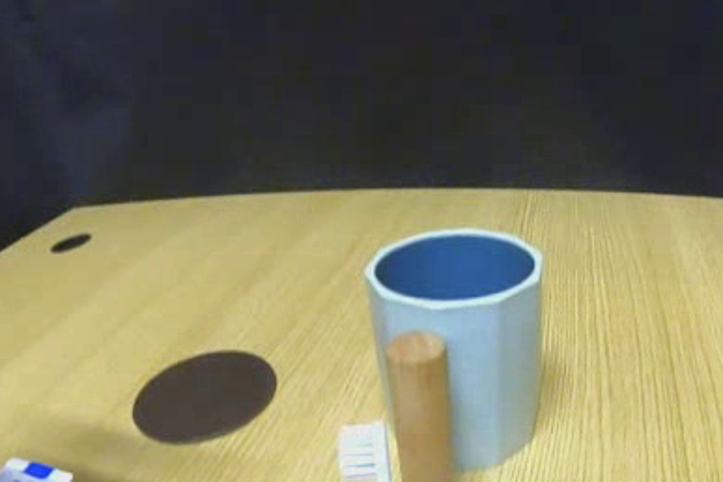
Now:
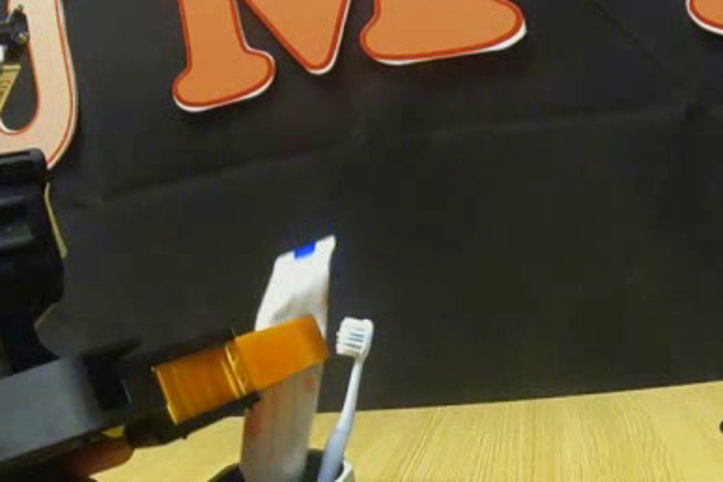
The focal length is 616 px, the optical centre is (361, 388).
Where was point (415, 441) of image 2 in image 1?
[520, 227]
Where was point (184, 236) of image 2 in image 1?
[268, 7]
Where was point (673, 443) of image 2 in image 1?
out of view
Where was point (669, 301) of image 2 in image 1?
out of view
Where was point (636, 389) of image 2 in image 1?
out of view
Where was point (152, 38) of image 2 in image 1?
out of view
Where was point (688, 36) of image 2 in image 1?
out of view
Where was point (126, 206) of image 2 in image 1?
out of view
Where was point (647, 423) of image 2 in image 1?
out of view
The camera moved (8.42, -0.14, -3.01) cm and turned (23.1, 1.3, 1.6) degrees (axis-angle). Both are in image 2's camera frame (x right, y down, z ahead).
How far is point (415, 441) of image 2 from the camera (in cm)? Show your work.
Match in image 1: (520, 227)
Lens distortion: too large to triangulate
Depth by eye ~ 57.0 cm
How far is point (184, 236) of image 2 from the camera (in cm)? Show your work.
Match in image 1: (268, 7)
Lens distortion: too large to triangulate
Depth by eye ~ 64.5 cm
